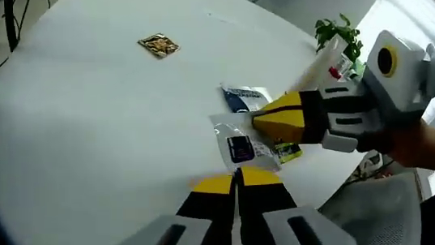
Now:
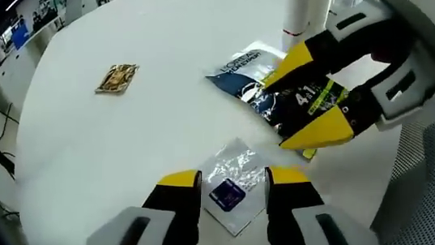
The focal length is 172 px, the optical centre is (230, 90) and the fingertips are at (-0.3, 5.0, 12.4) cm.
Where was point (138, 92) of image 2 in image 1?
[171, 66]
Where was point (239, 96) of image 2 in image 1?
[234, 112]
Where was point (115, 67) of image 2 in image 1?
[161, 36]
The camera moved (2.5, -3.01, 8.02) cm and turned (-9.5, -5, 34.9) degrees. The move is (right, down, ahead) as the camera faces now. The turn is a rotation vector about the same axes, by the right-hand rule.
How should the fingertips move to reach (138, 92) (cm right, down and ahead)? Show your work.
Match in image 1: (171, 66)
Lens distortion: too large to triangulate
Estimated depth ~ 20.2 cm
Right of the camera ~ -12.2 cm
Down from the camera ~ 0.3 cm
From the fingertips = (right, down, depth) - fingertips = (-12.2, 0.3, 20.2) - (-0.3, 5.0, 12.4) = (-11.9, -4.7, 7.8) cm
Would the fingertips close on that exact spot? no
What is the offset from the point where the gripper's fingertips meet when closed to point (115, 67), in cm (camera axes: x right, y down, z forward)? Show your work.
Match in image 1: (161, 36)
Lens distortion: too large to triangulate
Estimated depth ~ 24.0 cm
Right of the camera ~ -19.5 cm
Down from the camera ~ -3.8 cm
From the fingertips = (right, down, depth) - fingertips = (-19.5, -3.8, 24.0) - (-0.3, 5.0, 12.4) = (-19.2, -8.8, 11.6) cm
Would the fingertips close on that exact spot? no
